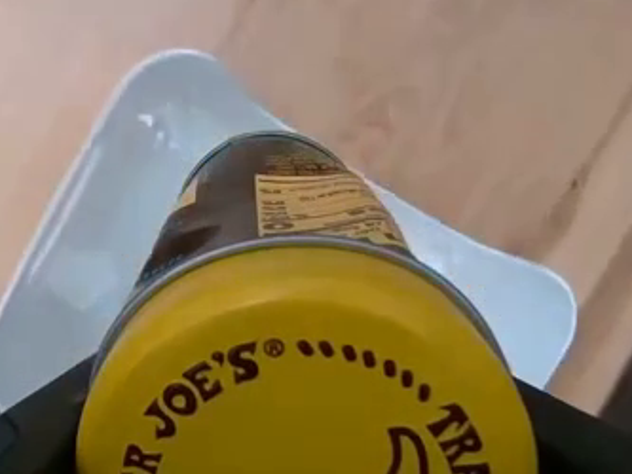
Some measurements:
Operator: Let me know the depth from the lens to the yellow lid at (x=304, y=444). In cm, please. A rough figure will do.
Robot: Around 6 cm.
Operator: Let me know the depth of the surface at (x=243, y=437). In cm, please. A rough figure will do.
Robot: Around 6 cm.
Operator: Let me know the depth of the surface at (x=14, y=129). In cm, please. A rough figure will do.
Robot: Around 24 cm.
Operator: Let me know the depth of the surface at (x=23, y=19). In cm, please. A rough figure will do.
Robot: Around 24 cm.
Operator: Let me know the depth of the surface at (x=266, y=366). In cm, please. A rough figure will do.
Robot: Around 6 cm.
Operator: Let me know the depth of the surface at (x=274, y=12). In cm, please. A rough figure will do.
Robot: Around 27 cm.
